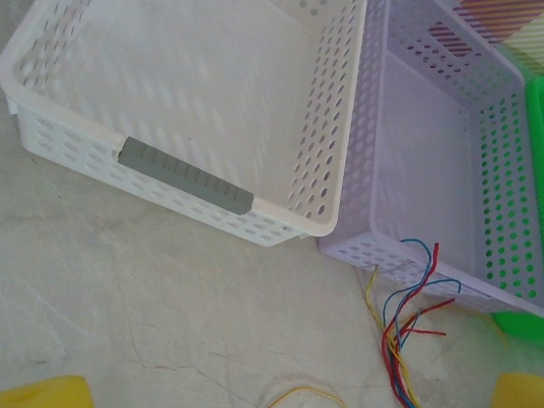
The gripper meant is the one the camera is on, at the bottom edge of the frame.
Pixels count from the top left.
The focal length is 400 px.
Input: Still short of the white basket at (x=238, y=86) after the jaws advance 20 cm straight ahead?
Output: Yes
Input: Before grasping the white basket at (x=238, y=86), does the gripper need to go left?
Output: Yes
